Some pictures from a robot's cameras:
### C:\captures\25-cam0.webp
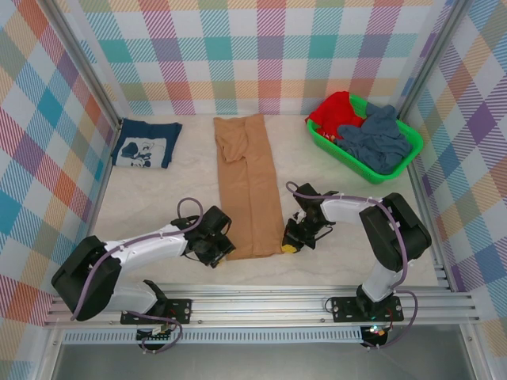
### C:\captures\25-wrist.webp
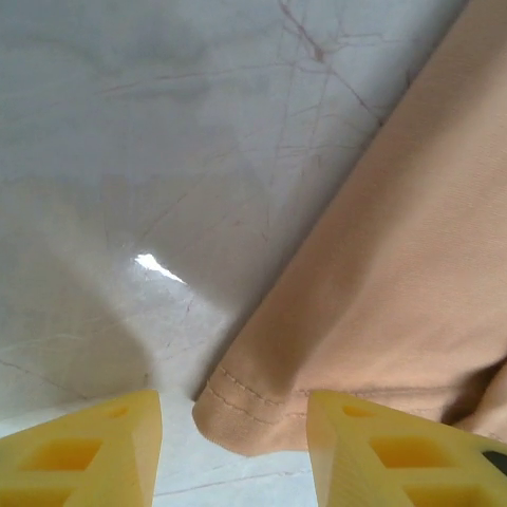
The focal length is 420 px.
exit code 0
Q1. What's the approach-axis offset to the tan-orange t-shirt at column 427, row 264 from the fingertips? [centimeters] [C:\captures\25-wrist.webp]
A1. 1.9

